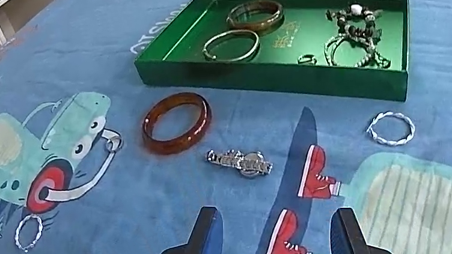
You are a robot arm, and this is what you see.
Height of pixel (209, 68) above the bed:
0.029 m
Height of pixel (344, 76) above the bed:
0.026 m
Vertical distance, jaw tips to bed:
0.124 m
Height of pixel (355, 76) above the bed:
0.027 m
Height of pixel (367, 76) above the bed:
0.027 m
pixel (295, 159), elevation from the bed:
0.000 m
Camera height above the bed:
0.239 m
